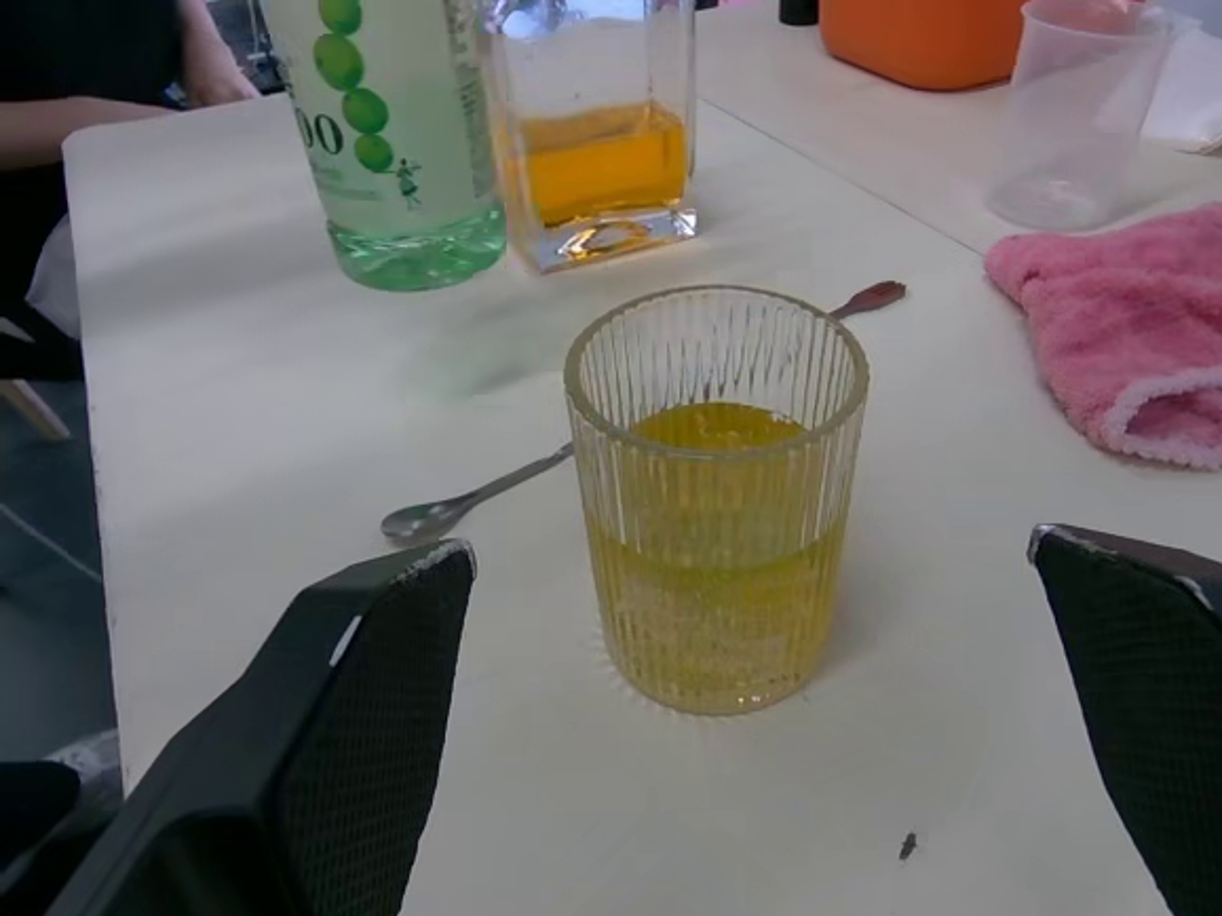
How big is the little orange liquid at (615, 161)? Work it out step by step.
Actual span ≈ 7.6 cm
Edge pixels: (528, 175), (685, 151)
Apparent span = √((685 − 528)² + (175 − 151)²) = 159 px
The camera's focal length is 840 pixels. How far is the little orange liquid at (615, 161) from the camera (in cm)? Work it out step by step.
Distance from the camera = focal length × actual span ÷ apparent span = 840 × 7.6 ÷ 159 = 40.2 cm
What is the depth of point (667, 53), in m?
0.366
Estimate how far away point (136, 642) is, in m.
0.246
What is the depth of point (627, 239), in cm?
41.3
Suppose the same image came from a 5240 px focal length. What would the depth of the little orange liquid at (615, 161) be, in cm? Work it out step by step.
Distance from the camera = focal length × actual span ÷ apparent span = 5240 × 7.6 ÷ 159 = 250.5 cm
